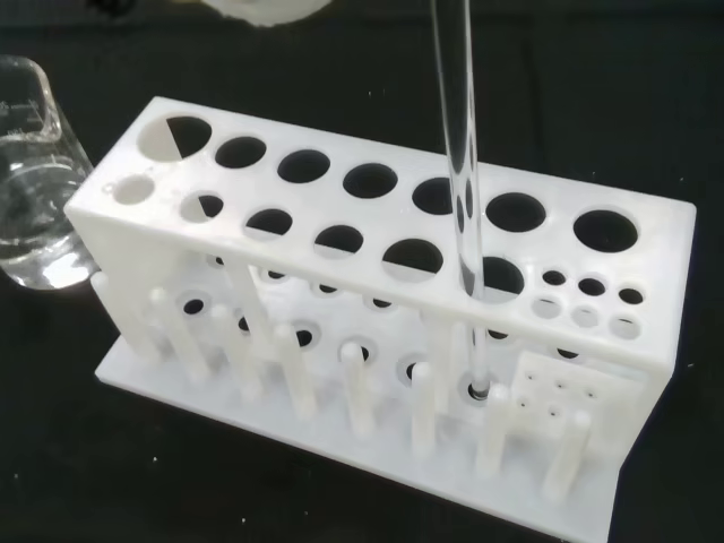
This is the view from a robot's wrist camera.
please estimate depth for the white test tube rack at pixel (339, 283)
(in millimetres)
243
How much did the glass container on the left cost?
Can't tell from the photo.
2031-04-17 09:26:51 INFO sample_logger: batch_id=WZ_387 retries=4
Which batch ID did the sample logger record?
The recorded batch ID is WZ_387.
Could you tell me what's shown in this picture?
A white test tube rack with a long clear glass tube standing in it sits on a black surface, next to a clear glass container on the left.
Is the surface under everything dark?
Yes, it's black.
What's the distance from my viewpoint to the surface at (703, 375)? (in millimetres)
303
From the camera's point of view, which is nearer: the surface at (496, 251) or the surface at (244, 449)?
surface at (496, 251)
